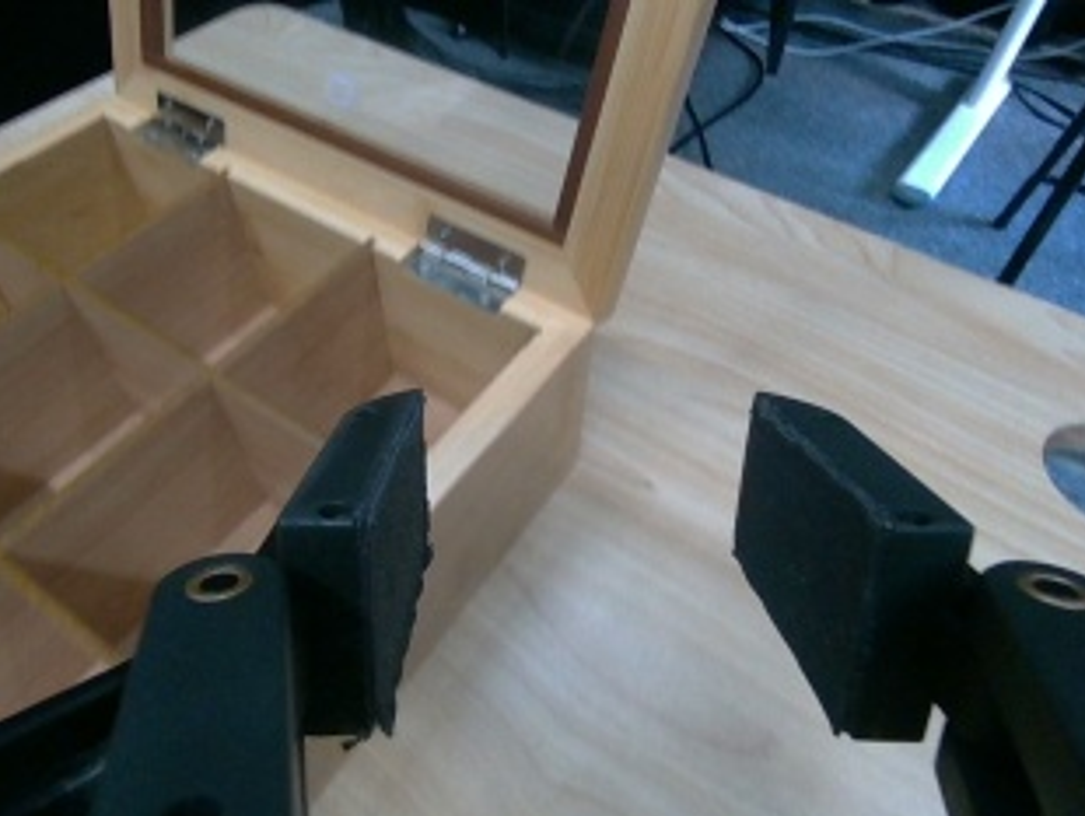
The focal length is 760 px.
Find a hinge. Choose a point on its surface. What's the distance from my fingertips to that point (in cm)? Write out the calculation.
Where the fingertips would meet: at (570, 464), depth ≈ 11.2 cm
Hinge: at (456, 260), depth ≈ 24.5 cm
Forward = object depth - fingertip depth = 24.5 - 11.2 = 13.3 cm
Right of the fingertips ≈ -2.6 cm
Down from the fingertips ≈ -5.7 cm
Straight-line distance = √(forward² + right² + down²) = √(13.3² + (-2.6)² + (-5.7)²) = 14.7 cm
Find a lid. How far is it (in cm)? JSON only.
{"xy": [337, 89], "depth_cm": 30.2}
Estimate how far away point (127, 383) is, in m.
0.267
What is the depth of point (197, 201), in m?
0.268
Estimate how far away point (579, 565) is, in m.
0.259
